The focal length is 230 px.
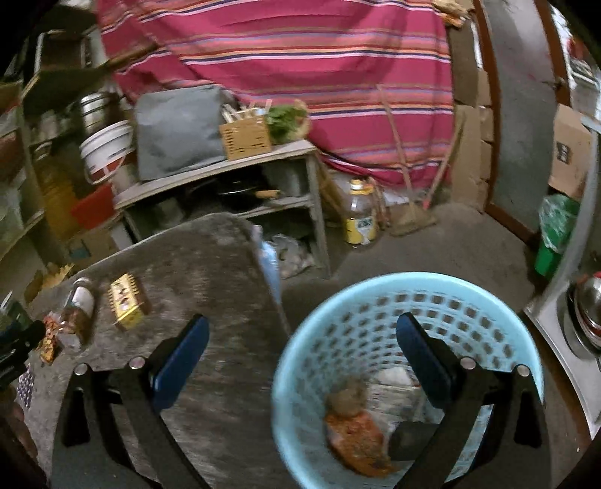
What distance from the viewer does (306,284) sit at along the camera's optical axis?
98.9 centimetres

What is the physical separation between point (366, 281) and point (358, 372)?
16.4 centimetres

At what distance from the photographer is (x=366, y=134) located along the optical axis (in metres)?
1.096

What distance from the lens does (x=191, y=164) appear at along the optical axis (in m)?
0.760

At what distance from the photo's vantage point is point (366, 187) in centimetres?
97.9

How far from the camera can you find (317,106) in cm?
99.2

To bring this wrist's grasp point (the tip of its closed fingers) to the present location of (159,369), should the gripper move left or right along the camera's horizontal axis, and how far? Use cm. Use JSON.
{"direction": "left", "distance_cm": 5.2}

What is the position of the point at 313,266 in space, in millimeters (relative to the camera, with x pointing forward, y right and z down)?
(1067, 54, 89)

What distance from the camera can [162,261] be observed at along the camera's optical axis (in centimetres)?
36.1

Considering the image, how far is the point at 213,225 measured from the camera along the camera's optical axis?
430 mm

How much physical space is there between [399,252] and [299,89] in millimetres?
920

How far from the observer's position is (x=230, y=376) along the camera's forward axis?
0.176 metres

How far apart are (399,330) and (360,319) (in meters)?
0.155

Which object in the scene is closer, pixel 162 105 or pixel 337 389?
pixel 337 389

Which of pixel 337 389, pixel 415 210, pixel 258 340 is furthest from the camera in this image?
pixel 415 210

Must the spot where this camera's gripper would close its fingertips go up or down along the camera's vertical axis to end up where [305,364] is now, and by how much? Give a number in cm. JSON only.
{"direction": "down", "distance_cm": 6.8}

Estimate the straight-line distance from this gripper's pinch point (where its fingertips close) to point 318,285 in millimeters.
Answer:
858

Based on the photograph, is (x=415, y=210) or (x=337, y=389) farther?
(x=415, y=210)

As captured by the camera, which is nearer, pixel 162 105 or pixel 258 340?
pixel 258 340

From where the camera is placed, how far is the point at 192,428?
0.133 m

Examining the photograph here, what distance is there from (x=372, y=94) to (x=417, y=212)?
0.703 meters

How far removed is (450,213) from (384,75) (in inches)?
36.63

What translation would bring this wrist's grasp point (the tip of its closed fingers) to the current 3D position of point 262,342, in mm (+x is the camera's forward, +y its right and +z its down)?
(84, -39, 57)

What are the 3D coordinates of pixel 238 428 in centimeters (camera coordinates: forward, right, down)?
(13.3, -4.8, 13.9)

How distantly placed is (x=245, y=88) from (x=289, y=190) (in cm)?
57.6

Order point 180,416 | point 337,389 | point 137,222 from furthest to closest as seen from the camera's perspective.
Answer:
point 137,222 > point 337,389 > point 180,416

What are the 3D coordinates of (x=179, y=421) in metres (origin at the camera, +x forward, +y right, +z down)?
(0.138, -0.107, 0.154)
